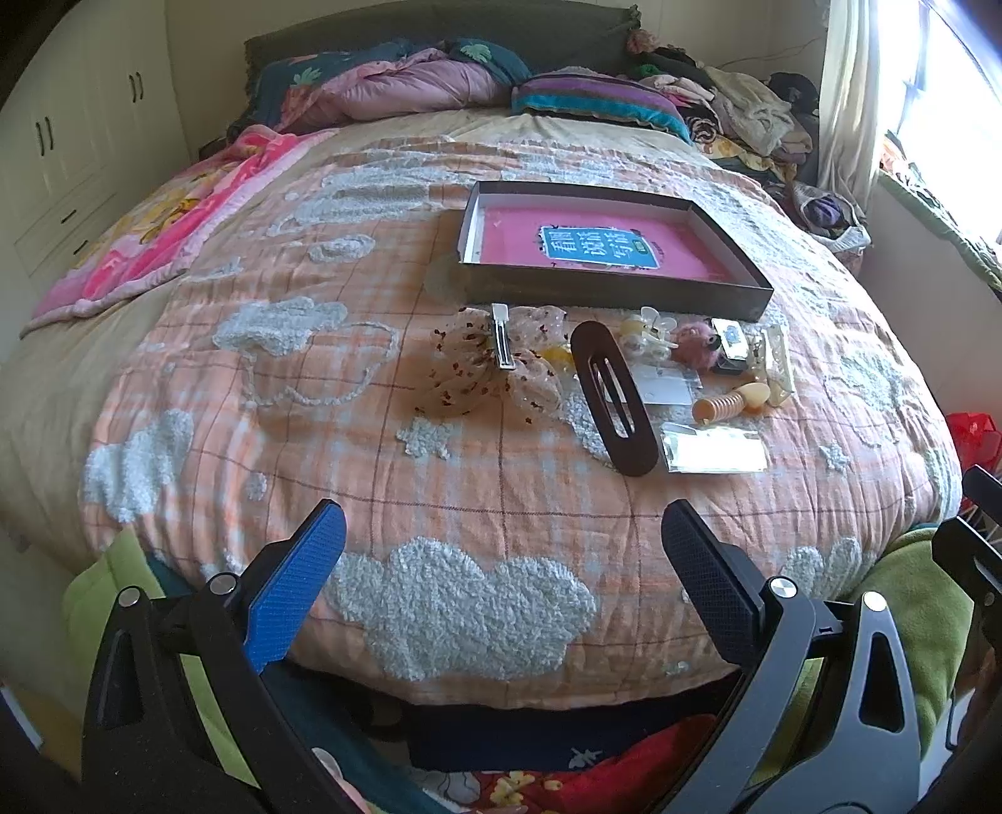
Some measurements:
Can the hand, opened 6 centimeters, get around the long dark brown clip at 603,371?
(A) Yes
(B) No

(A)

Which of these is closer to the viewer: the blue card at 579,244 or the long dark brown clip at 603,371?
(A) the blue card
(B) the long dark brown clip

(B)

